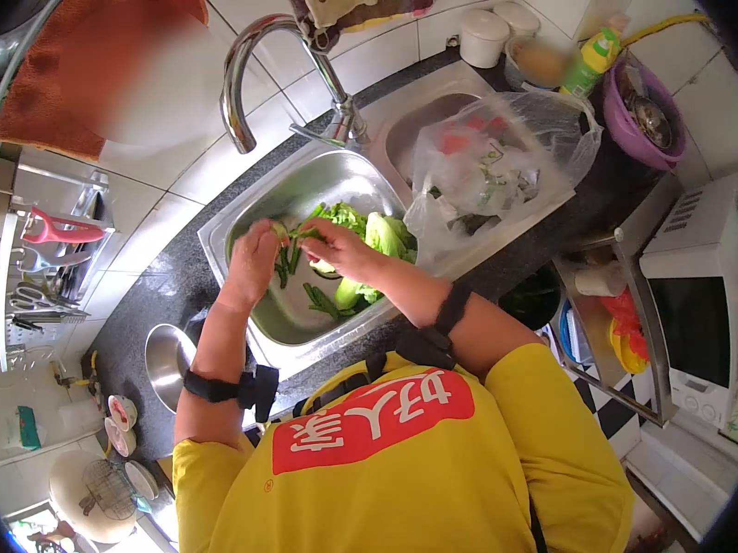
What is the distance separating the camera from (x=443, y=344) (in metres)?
0.312

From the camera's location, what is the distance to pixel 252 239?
0.291m

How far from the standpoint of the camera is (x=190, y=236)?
0.589 m

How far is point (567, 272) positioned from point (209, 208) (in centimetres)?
107.7

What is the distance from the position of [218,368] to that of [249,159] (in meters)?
0.477

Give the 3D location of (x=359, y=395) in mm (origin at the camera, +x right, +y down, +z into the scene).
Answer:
(-9, 125, 281)

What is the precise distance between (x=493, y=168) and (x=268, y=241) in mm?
400

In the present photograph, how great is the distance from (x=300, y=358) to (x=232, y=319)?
28.4 centimetres

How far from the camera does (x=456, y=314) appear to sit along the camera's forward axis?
311 millimetres

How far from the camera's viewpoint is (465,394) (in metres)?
0.222

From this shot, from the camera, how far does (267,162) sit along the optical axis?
561mm

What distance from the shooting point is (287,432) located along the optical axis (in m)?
0.242

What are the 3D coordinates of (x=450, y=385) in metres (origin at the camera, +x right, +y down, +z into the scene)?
(0.074, 0.098, 0.238)

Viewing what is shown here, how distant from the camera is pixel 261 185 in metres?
0.559

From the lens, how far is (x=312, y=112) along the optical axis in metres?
0.519

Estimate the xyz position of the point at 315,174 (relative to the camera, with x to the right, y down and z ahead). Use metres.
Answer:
(-0.124, -0.236, 0.623)
